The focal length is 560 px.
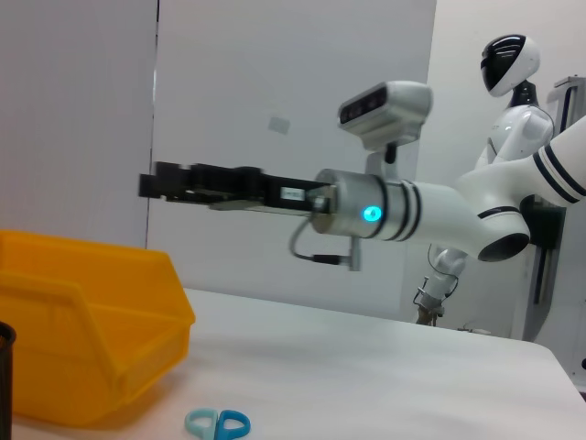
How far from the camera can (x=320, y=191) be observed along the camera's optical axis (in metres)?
0.502

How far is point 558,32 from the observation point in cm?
213.0

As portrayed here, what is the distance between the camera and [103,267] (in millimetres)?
545

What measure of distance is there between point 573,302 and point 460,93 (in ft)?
3.017

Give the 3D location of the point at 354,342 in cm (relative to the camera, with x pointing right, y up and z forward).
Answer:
(8.4, -14.9, 69.2)

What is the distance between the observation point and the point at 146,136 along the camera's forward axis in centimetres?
84.2

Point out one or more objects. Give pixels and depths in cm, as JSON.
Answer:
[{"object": "yellow trash can", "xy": [82, 321], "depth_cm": 41.1}, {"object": "scissors", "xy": [217, 423], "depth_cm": 45.8}]

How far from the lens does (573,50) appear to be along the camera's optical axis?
212.4 centimetres

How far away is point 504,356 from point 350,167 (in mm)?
323

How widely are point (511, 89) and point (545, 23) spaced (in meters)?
0.389

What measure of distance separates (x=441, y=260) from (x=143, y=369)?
1.644 meters

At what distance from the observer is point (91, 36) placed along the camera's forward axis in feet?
2.234

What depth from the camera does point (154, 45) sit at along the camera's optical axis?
32.72 inches

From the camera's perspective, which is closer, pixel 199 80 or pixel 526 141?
pixel 199 80

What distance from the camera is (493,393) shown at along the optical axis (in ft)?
1.907

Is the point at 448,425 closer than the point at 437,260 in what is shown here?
Yes

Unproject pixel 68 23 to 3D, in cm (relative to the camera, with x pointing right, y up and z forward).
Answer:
(-24.7, 22.5, 63.6)

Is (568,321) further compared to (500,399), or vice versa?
(568,321)
